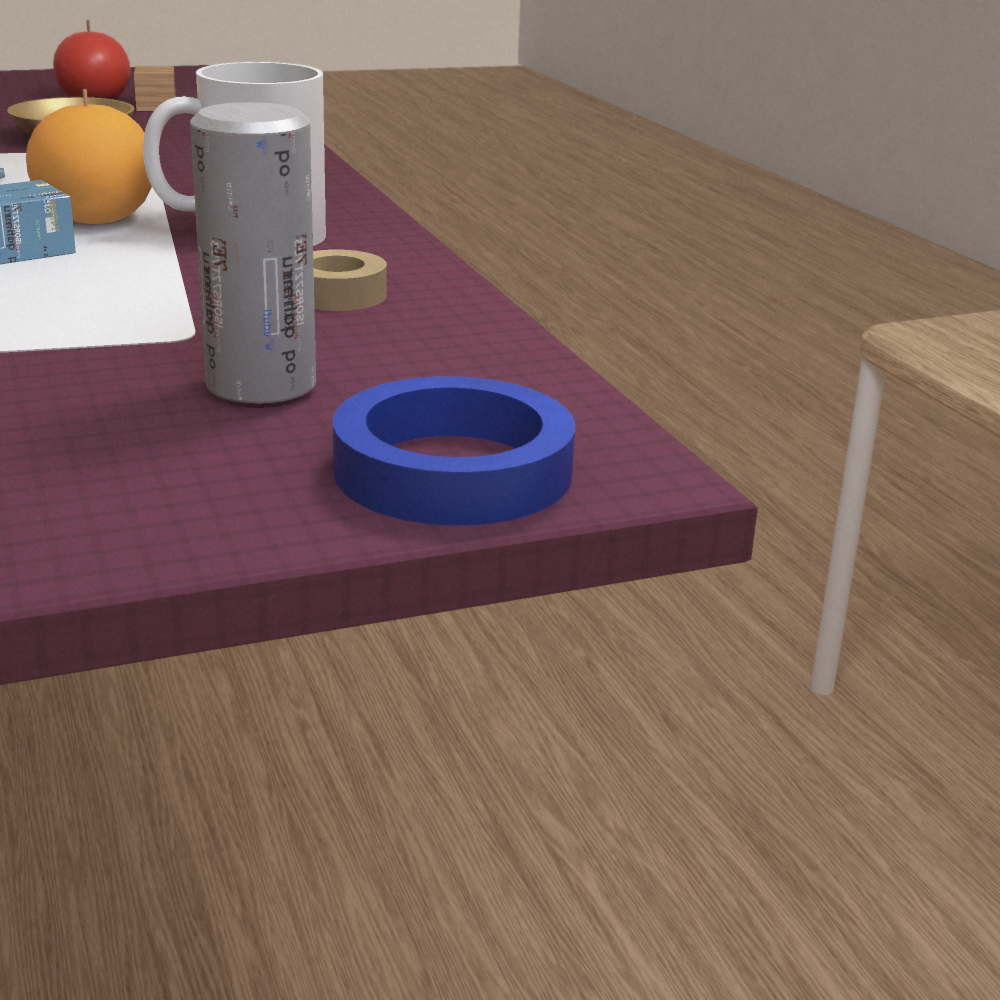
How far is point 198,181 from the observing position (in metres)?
0.638

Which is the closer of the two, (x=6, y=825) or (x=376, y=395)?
(x=376, y=395)

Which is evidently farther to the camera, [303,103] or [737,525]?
[303,103]

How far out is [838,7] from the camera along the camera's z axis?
3816mm

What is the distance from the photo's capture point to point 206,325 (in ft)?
2.191

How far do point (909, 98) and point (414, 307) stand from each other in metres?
3.120

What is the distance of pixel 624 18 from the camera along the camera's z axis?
4.920 metres

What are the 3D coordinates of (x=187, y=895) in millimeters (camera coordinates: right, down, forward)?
(-303, 383, 1381)

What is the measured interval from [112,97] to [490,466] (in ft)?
2.890

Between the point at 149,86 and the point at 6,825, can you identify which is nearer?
the point at 149,86

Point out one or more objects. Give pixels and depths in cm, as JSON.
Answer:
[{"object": "cube", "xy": [153, 86], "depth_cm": 127.3}]

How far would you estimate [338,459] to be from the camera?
597 millimetres

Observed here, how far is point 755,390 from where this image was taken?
263.3 cm

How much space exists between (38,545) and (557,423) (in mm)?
218

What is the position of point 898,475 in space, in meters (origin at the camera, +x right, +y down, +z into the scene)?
(0.648, -0.040, 2.317)

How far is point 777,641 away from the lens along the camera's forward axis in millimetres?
1841

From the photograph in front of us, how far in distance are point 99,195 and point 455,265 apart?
0.766 ft

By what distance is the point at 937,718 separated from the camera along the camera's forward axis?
5.568 feet
